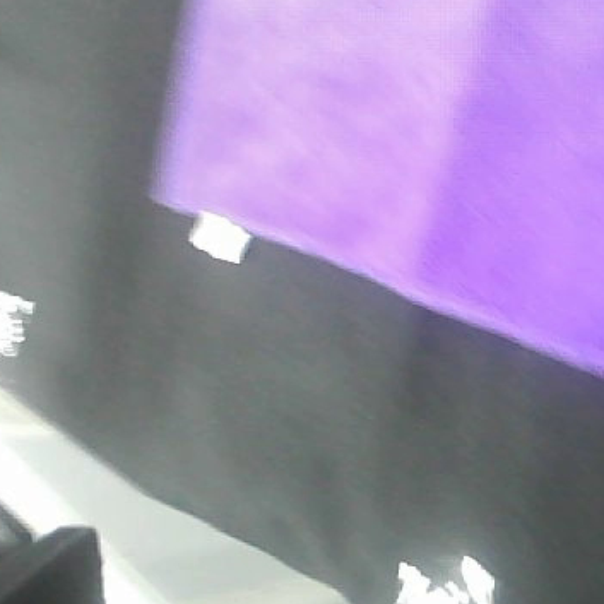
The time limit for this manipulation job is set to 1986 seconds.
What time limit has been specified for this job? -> 1986 seconds
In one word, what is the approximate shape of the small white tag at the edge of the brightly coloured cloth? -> Rectangular
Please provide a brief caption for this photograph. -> Purple cloth on dark fabric
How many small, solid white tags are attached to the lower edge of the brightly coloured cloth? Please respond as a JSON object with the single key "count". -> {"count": 1}
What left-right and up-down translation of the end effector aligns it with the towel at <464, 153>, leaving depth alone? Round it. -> Right: 3 centimetres, then up: 3 centimetres.
